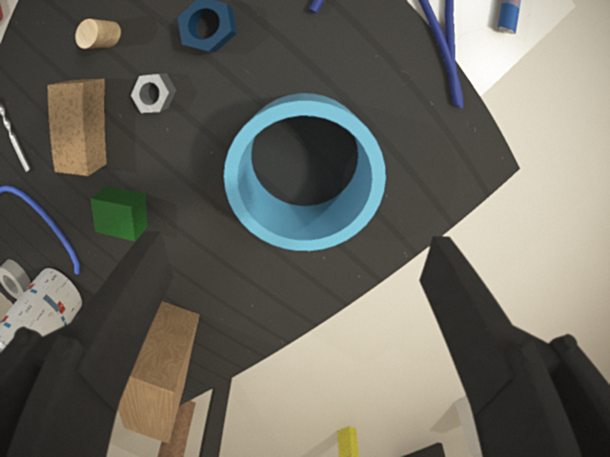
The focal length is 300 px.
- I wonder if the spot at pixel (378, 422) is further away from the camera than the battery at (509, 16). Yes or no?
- yes
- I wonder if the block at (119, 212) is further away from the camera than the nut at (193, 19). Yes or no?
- yes
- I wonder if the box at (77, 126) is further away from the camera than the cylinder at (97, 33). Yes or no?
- yes
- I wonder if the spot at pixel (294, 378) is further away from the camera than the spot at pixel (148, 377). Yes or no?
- yes
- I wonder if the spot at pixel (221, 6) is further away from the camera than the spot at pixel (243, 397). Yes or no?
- no
